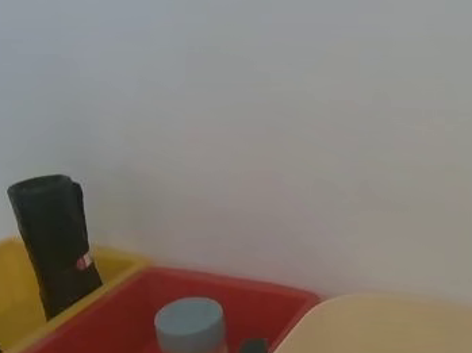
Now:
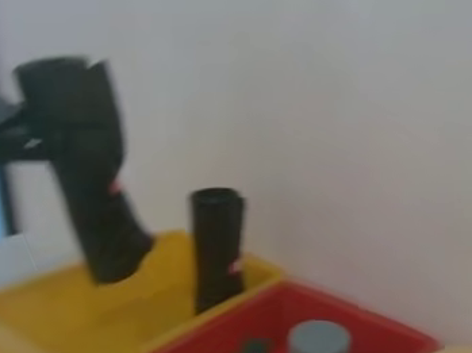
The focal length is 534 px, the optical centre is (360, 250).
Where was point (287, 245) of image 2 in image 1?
[141, 228]
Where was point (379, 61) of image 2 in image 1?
[197, 6]
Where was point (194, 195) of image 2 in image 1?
[16, 189]
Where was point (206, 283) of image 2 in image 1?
[52, 284]
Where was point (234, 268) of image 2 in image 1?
[85, 263]
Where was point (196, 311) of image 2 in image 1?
[48, 317]
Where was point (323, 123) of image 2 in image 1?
[152, 86]
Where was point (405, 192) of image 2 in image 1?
[254, 147]
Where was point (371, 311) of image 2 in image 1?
[244, 279]
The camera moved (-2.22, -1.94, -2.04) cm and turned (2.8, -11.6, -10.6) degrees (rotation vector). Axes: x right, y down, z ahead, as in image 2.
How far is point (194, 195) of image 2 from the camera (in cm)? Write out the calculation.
In image 1: (16, 189)
Lens distortion: too large to triangulate
Estimated depth ≈ 48.4 cm
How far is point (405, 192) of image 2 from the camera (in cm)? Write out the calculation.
In image 1: (254, 147)
Lens distortion: small
Corrected for the turn = (254, 147) rotated by (-2.8, 11.6, 10.6) degrees = (381, 168)
Parallax in x = 381 - 405 = -24 px
Pixels from centre = 381 - 360 = 21 px
Depth = (focal length × move right - pixels from centre × move ahead) / parallax = (534 × (-2.22) - 21 × (-2.04)) / (-24) = (-1185.48 - (-42.84)) / (-24) = -1142.64 / (-24) = 47.6 cm
